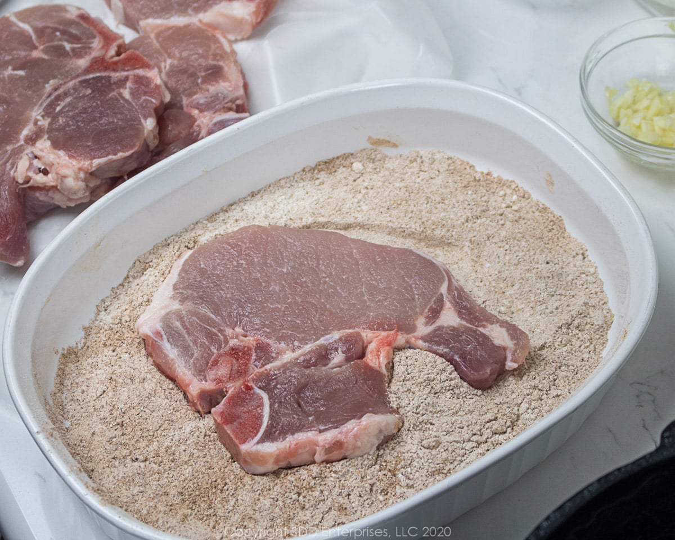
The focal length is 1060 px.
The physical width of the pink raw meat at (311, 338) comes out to 4 in.
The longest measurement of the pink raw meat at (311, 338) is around 7 in.
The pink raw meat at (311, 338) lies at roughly 19 in from the camera.
